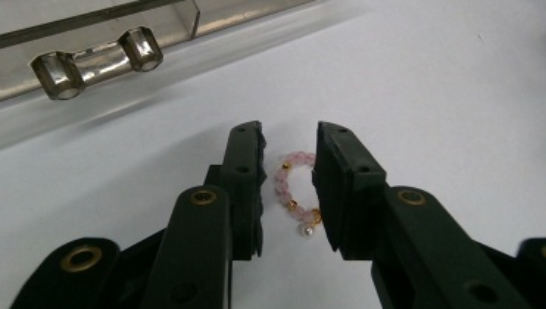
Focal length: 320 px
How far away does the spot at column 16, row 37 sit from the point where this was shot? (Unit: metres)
about 0.076 metres
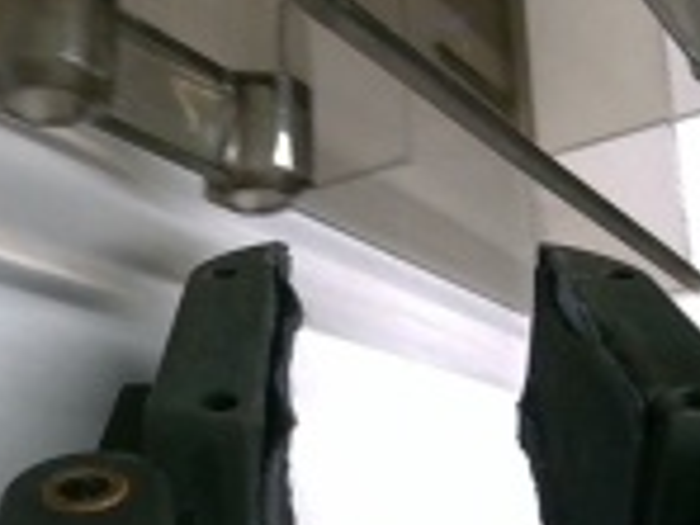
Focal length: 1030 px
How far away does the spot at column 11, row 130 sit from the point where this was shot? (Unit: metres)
about 0.097 metres
